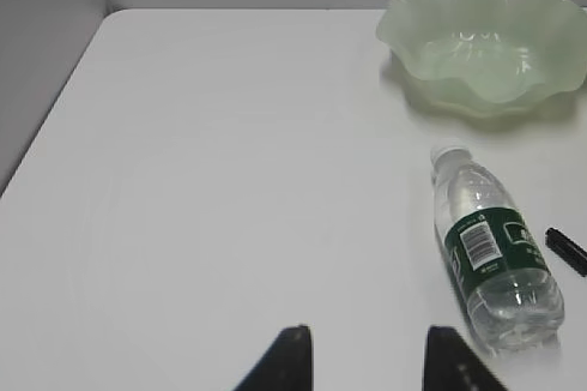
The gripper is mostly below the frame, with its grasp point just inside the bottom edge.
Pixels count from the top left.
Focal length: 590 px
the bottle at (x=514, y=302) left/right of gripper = right
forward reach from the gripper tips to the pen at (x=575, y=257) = 28.6 centimeters
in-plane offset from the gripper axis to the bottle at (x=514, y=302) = right: 9.0 centimeters and down: 9.7 centimeters
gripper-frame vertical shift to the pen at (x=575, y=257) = down: 10.6 centimeters
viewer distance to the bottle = 34.5 centimeters
